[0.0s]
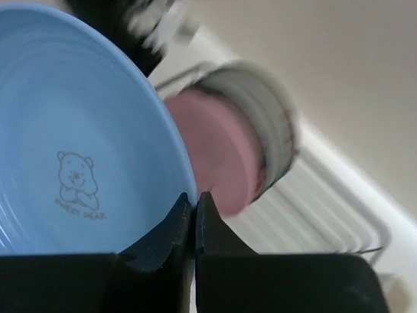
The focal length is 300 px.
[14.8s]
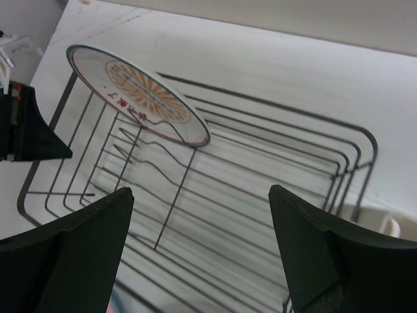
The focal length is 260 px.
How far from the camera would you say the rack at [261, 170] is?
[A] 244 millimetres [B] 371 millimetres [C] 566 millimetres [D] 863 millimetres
[B]
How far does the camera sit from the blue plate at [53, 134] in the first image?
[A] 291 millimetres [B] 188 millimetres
[B]
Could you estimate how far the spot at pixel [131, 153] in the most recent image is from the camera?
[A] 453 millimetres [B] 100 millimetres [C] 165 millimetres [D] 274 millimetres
[A]
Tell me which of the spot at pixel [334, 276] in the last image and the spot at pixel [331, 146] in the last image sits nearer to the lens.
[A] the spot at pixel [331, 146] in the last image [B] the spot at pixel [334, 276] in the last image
[B]
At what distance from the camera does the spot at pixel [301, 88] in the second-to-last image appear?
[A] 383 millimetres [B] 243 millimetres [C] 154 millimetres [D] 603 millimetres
[D]
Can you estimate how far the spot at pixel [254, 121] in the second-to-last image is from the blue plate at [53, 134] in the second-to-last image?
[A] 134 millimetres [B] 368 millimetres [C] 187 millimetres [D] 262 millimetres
[D]
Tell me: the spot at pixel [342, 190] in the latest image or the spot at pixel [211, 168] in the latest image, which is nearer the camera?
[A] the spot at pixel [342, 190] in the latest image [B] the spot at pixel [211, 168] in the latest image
[A]
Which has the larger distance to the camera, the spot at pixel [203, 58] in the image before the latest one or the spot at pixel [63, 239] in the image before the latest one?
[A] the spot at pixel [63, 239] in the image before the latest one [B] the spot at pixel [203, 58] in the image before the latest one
[B]
